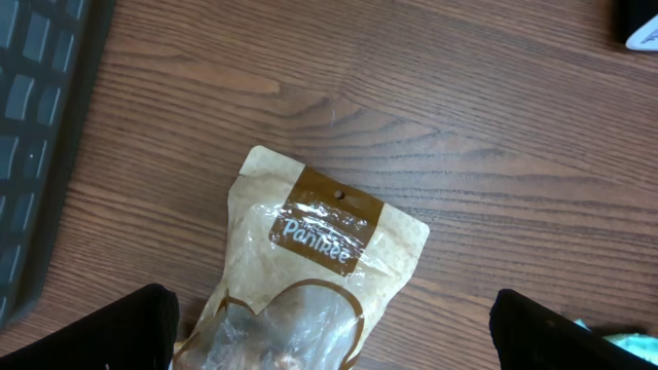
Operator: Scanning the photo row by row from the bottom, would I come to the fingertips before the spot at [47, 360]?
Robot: no
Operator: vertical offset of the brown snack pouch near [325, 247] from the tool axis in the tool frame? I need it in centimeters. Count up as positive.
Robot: -7.9
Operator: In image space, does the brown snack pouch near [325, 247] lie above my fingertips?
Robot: yes
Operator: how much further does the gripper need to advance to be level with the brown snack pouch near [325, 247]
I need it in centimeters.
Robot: 13.4
